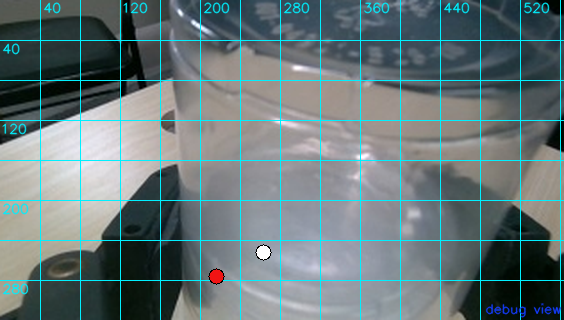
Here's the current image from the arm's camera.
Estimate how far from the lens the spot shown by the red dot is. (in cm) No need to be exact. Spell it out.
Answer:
seven centimetres
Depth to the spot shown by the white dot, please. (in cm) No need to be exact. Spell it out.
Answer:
six centimetres
